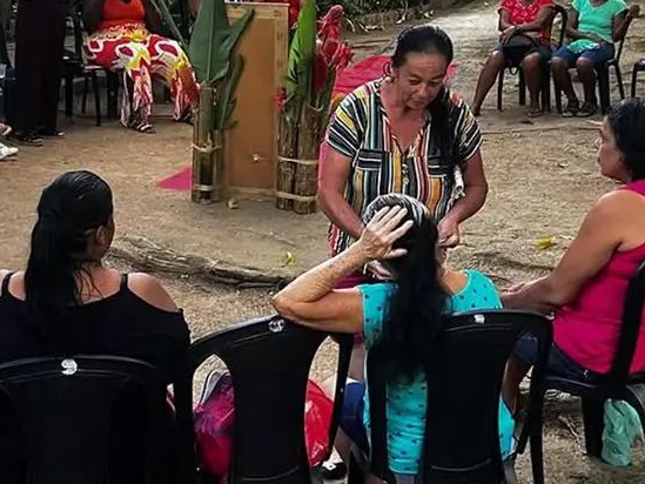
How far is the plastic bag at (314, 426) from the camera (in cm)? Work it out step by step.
Endpoints: (194, 423), (331, 423)
True size ≈ 31.5 cm
Size in pixels = 331 − 194 = 137 px
Focal length ≈ 1130 px
Depth = focal length × true size ÷ size in pixels = 1130 × 31.5 ÷ 137 = 259.8 cm
